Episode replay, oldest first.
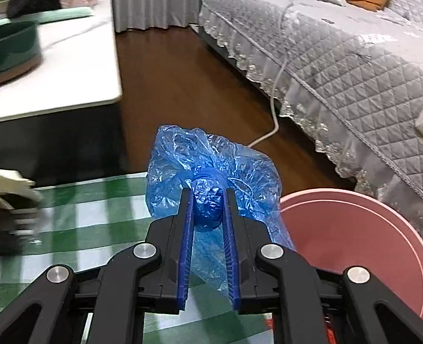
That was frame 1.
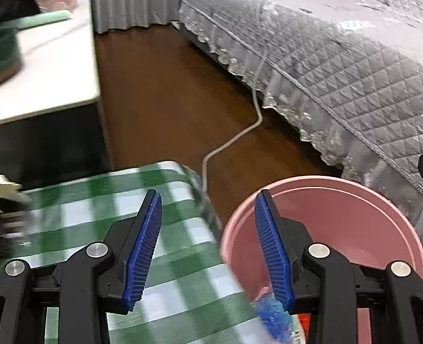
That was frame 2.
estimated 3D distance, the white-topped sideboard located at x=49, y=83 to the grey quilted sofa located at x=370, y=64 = 577 mm
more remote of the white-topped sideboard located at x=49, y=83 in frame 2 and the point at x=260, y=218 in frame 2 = the white-topped sideboard located at x=49, y=83 in frame 2
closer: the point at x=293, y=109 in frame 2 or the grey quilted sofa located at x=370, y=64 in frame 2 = the grey quilted sofa located at x=370, y=64 in frame 2
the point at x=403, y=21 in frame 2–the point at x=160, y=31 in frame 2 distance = 1636 mm
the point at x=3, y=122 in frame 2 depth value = 225 mm
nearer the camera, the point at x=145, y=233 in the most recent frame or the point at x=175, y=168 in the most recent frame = the point at x=145, y=233 in the most recent frame
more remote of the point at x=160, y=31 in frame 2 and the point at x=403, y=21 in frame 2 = the point at x=160, y=31 in frame 2
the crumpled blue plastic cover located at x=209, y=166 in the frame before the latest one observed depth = 149 mm
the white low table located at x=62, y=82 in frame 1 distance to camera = 278 mm
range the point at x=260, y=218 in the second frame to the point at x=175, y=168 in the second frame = 247 mm
